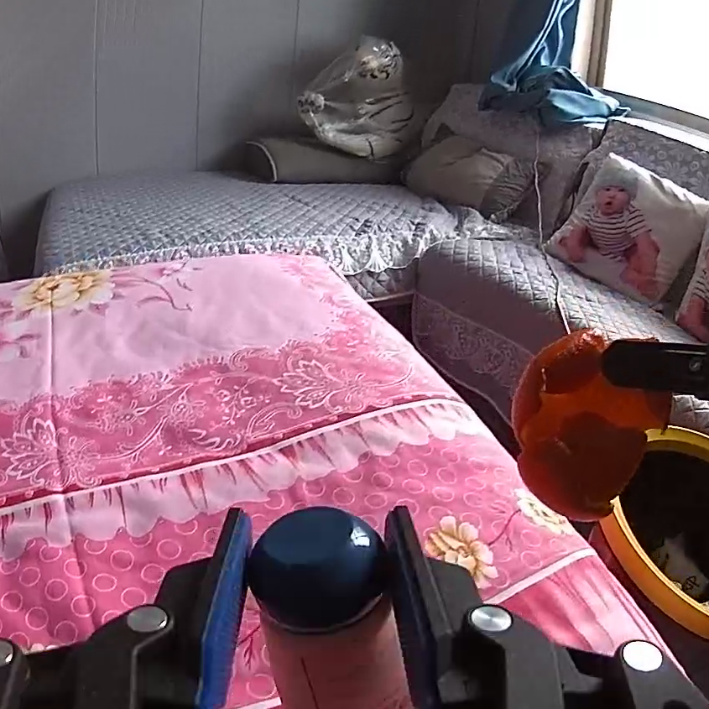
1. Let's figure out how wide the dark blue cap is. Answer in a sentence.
To grasp the dark blue cap, the gripper must open about 1.2 in.
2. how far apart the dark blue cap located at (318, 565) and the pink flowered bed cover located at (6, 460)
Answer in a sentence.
The Euclidean distance from the dark blue cap located at (318, 565) to the pink flowered bed cover located at (6, 460) measures 13.1 in.
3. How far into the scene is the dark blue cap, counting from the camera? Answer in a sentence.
From where the picture was taken, the dark blue cap is about 4.2 in away.
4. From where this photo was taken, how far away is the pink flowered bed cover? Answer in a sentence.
The distance from the camera to the pink flowered bed cover comes out to 13.3 in.
